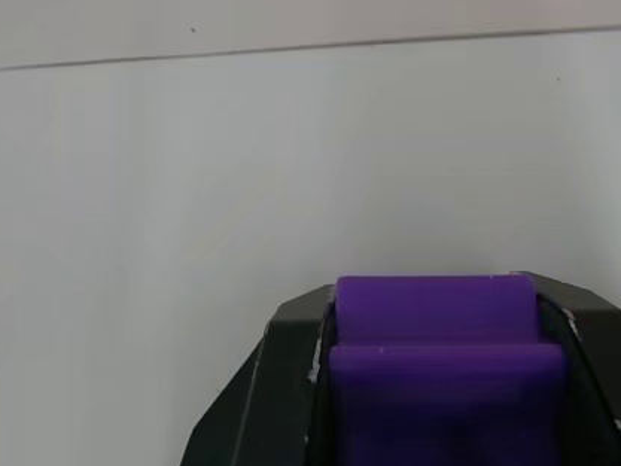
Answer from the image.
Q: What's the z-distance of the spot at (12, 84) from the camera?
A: around 5.4 inches
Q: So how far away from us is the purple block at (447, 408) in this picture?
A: around 2.6 inches
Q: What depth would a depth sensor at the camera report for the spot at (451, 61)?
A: around 4.9 inches
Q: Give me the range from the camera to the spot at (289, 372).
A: around 2.5 inches
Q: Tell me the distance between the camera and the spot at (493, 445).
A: around 2.7 inches
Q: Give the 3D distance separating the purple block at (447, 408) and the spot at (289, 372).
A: around 0.8 inches
